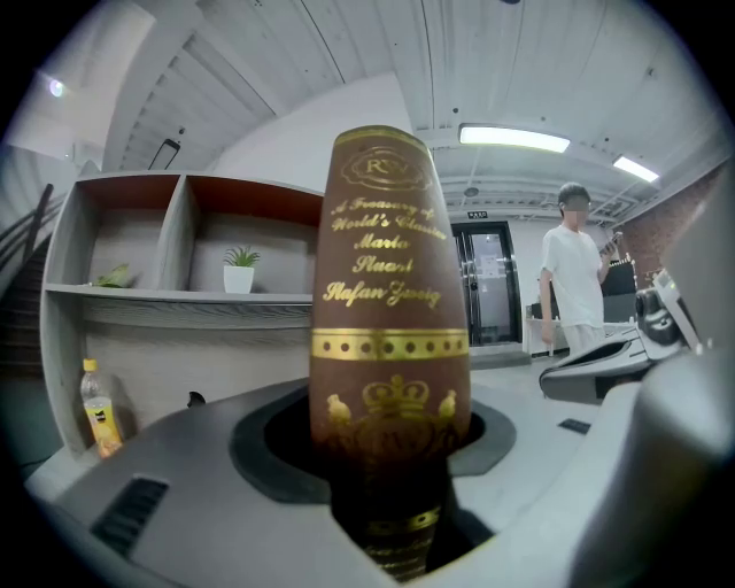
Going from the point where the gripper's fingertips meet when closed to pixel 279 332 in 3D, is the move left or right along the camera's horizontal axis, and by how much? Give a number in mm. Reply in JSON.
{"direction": "left", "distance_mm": 219}

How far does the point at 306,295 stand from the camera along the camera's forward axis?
0.294 meters

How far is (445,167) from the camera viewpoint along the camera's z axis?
1.866 m

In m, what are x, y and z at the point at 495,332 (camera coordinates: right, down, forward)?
(2.275, 0.736, 2.714)

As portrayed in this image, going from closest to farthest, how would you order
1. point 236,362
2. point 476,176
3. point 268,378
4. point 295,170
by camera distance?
point 236,362, point 268,378, point 295,170, point 476,176

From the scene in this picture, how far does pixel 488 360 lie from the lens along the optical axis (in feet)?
8.359

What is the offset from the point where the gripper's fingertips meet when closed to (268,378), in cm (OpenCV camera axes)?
(-24.4, 14.6, 23.1)

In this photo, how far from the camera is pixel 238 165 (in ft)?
1.760

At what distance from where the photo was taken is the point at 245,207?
31.5 cm

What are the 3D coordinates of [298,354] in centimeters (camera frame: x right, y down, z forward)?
(-17.6, 15.1, 38.9)

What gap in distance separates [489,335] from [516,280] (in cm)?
113.2

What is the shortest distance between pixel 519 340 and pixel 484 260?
5.333 feet

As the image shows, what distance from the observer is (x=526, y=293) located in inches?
99.50

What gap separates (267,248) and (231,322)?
7.33 inches

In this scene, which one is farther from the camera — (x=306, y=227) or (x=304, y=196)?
(x=306, y=227)

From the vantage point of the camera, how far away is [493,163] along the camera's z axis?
1648 mm

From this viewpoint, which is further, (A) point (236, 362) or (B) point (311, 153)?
(B) point (311, 153)

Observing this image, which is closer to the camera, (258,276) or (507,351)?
(258,276)

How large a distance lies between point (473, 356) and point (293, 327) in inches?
129.45

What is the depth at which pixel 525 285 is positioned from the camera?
100.21 inches

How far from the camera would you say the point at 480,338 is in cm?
278.2

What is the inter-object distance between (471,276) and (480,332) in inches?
41.00

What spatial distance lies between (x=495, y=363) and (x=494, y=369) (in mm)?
268

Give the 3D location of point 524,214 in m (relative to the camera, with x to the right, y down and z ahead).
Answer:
(2.765, -1.408, 2.349)

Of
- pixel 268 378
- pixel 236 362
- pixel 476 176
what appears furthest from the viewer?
pixel 476 176

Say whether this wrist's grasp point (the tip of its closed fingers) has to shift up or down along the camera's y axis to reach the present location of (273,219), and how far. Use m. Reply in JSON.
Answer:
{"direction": "up", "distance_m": 0.236}

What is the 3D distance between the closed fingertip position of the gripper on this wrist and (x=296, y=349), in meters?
0.346
